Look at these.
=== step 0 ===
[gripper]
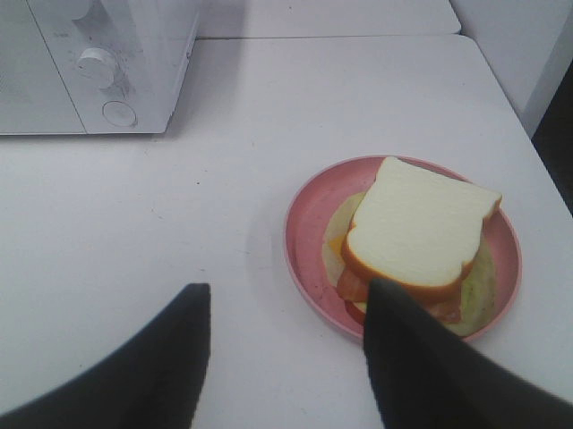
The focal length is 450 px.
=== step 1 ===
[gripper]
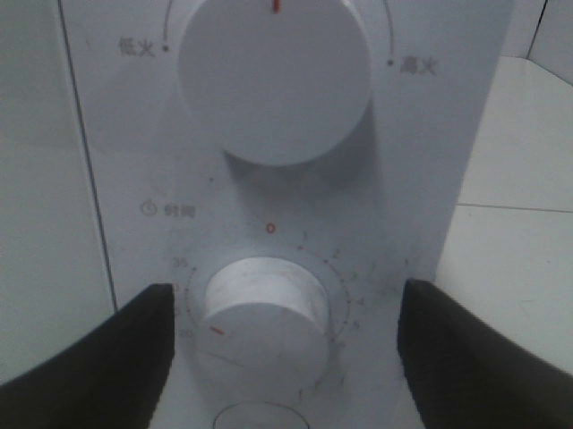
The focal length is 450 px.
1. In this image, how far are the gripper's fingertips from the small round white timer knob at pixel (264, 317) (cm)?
0.9 cm
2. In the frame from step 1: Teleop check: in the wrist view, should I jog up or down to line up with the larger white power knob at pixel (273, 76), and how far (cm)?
up 6.4 cm
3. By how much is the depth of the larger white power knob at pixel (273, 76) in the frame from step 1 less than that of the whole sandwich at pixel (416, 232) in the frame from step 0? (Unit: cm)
28.9 cm
